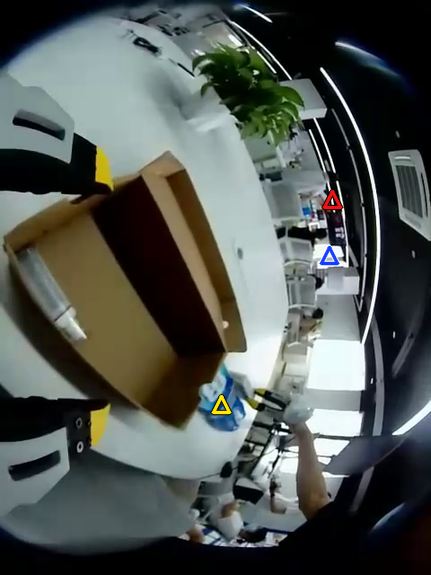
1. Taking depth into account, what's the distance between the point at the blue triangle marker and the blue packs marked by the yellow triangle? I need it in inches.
Approx. 266.2 inches
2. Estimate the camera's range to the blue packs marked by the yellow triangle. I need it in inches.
Approx. 16.3 inches
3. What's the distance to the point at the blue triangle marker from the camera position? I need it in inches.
Approx. 203.2 inches
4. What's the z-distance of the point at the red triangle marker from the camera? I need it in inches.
Approx. 179.8 inches
